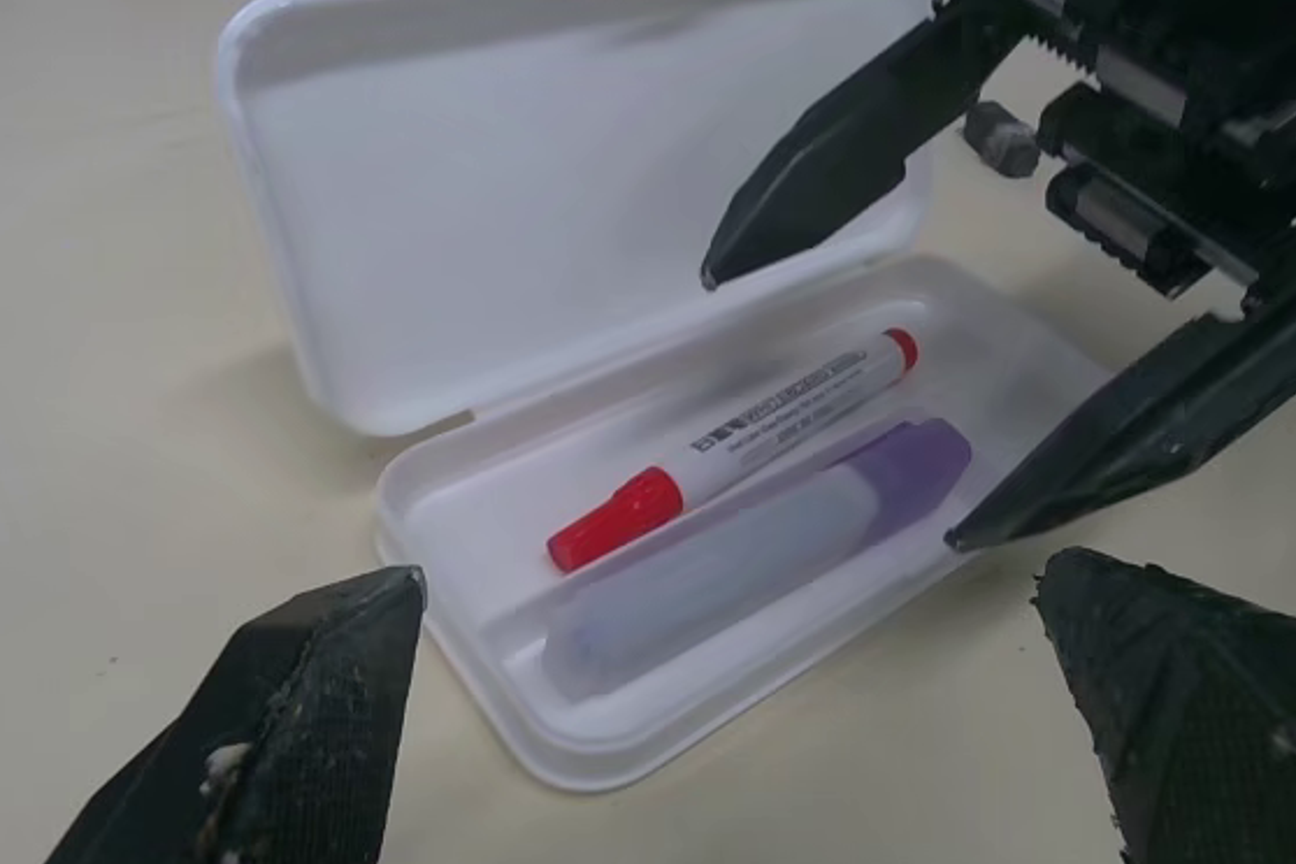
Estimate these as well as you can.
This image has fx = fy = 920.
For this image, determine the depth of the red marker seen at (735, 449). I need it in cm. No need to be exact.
Approx. 24 cm.
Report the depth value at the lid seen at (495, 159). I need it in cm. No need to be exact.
Approx. 20 cm.
